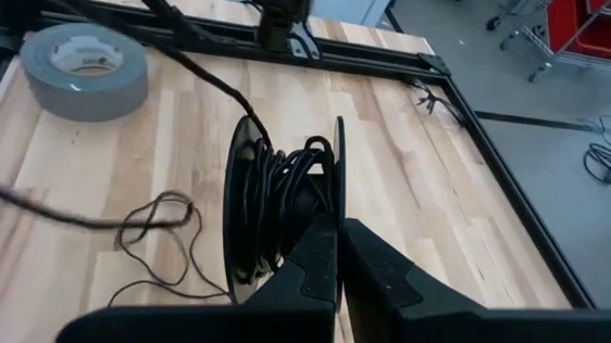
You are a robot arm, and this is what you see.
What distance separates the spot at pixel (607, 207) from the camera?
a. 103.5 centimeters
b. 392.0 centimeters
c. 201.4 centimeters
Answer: c. 201.4 centimeters
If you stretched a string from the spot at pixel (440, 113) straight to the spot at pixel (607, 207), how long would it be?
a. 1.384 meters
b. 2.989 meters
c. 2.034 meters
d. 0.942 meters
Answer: c. 2.034 meters
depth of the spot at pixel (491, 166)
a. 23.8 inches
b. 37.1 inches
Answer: a. 23.8 inches
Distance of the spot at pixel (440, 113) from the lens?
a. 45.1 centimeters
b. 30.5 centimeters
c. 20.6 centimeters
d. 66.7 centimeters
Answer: d. 66.7 centimeters
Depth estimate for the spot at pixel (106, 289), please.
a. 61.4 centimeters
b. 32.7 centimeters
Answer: b. 32.7 centimeters
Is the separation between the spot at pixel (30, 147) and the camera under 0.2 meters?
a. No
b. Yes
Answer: a. No
